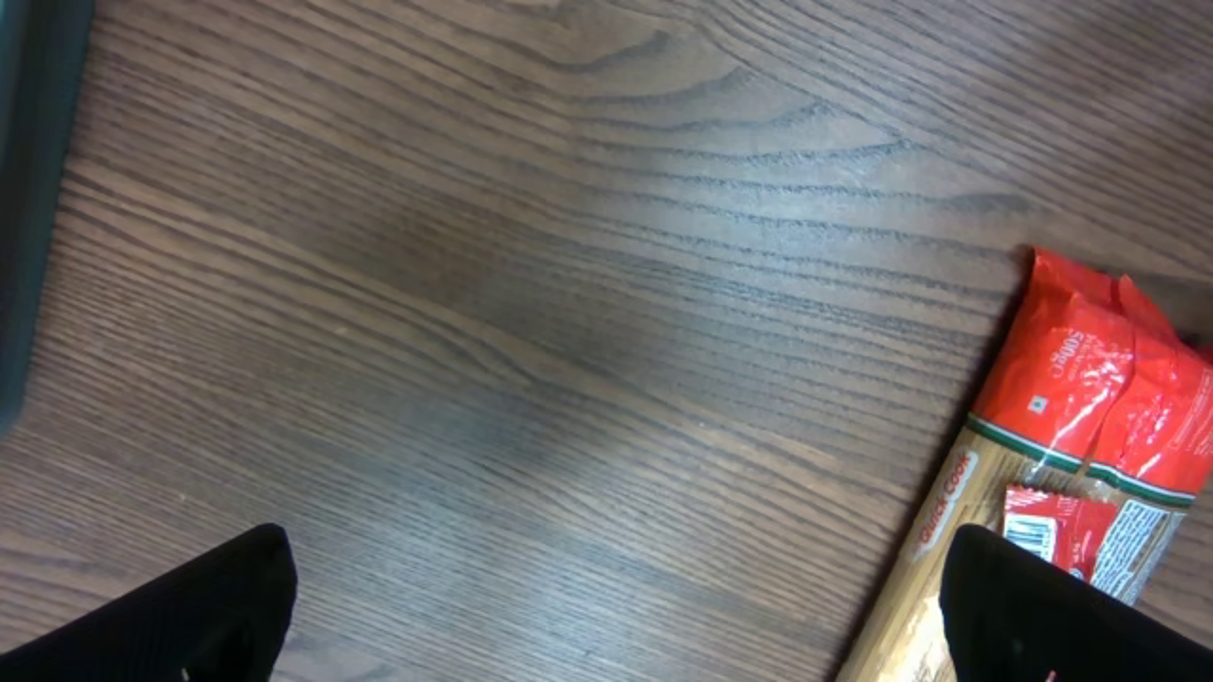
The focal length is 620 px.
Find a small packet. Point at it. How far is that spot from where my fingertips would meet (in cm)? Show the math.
Where the fingertips would meet: at (602, 560), depth ~ 9.5 cm
Small packet: at (1054, 523), depth ~ 21.3 cm
Ahead = object depth - fingertip depth = 21.3 - 9.5 = 11.8 cm
Right of the fingertips ~ 15.7 cm
Down from the fingertips ~ 3.0 cm
Straight-line distance = sqrt(ahead**2 + right**2 + down**2) = sqrt(11.8**2 + 15.7**2 + 3.0**2) = 19.9 cm
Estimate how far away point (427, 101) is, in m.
0.220
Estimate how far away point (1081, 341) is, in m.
0.208
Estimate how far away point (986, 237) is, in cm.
22.9
